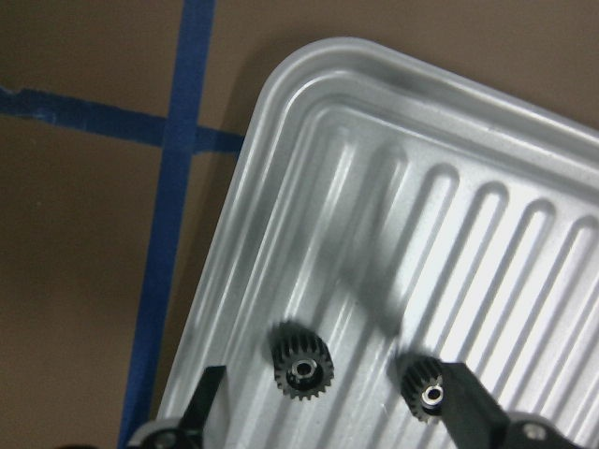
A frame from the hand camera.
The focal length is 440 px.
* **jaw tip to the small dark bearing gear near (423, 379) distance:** 1.3 inches
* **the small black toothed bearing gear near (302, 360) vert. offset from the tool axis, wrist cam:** up 0.4 inches
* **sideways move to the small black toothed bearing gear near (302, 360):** left 0.4 inches
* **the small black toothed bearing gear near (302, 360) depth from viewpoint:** 6.2 inches
